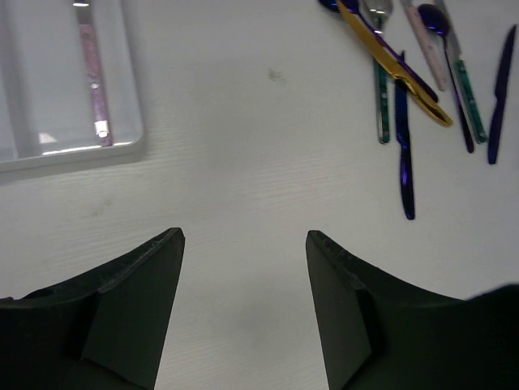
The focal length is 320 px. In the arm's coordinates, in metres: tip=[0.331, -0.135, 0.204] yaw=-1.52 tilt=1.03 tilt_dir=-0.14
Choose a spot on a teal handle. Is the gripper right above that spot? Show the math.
Teal handle: pixel (480, 136)
Spot straight below the gripper: (198, 236)
Gap right in the image ≈ 0.364 m
Gap up in the image ≈ 0.135 m
Image right, in the arm's axes = (cos(yaw), sin(yaw)) = (cos(-1.52), sin(-1.52)) = (0.051, -0.999)
Image up, in the arm's axes = (-sin(yaw), cos(yaw)) = (0.999, 0.051)
Move = gap right · image right + gap up · image up = 0.364 · (0.051, -0.999) + 0.135 · (0.999, 0.051) = (0.153, -0.357) m
New position = tip + move = (0.331, -0.135) + (0.153, -0.357) = (0.484, -0.492) m
Distance to move = √(0.153² + (-0.357)²) = 0.388 m
Lined up (within 0.02 m)? 0.388 ≥ 0.02, so no
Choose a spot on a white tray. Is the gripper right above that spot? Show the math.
White tray: pixel (45, 103)
Spot straight below the gripper: (198, 236)
Gap right in the image ≈ -0.144 m
Gap up in the image ≈ 0.121 m
Image right, in the arm's axes = (cos(yaw), sin(yaw)) = (cos(-1.52), sin(-1.52)) = (0.051, -0.999)
Image up, in the arm's axes = (-sin(yaw), cos(yaw)) = (0.999, 0.051)
Move = gap right · image right + gap up · image up = -0.144 · (0.051, -0.999) + 0.121 · (0.999, 0.051) = (0.114, 0.150) m
New position = tip + move = (0.331, -0.135) + (0.114, 0.150) = (0.445, 0.015) m
Distance to move = √(0.114² + 0.150²) = 0.188 m
Lined up (within 0.02 m)? 0.188 ≥ 0.02, so no
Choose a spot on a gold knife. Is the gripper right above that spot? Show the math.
Gold knife: pixel (388, 62)
Spot straight below the gripper: (198, 236)
Gap right in the image ≈ 0.216 m
Gap up in the image ≈ 0.208 m
Image right, in the arm's axes = (cos(yaw), sin(yaw)) = (cos(-1.52), sin(-1.52)) = (0.051, -0.999)
Image up, in the arm's axes = (-sin(yaw), cos(yaw)) = (0.999, 0.051)
Move = gap right · image right + gap up · image up = 0.216 · (0.051, -0.999) + 0.208 · (0.999, 0.051) = (0.219, -0.205) m
New position = tip + move = (0.331, -0.135) + (0.219, -0.205) = (0.550, -0.340) m
Distance to move = √(0.219² + (-0.205)²) = 0.300 m
Lined up (within 0.02 m)? 0.300 ≥ 0.02, so no
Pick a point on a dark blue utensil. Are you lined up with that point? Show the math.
Dark blue utensil: pixel (401, 91)
Spot straight below the gripper: (198, 236)
Gap right in the image ≈ 0.241 m
Gap up in the image ≈ 0.180 m
Image right, in the arm's axes = (cos(yaw), sin(yaw)) = (cos(-1.52), sin(-1.52)) = (0.051, -0.999)
Image up, in the arm's axes = (-sin(yaw), cos(yaw)) = (0.999, 0.051)
Move = gap right · image right + gap up · image up = 0.241 · (0.051, -0.999) + 0.180 · (0.999, 0.051) = (0.192, -0.232) m
New position = tip + move = (0.331, -0.135) + (0.192, -0.232) = (0.523, -0.367) m
Distance to move = √(0.192² + (-0.232)²) = 0.301 m
Lined up (within 0.02 m)? 0.301 ≥ 0.02, so no
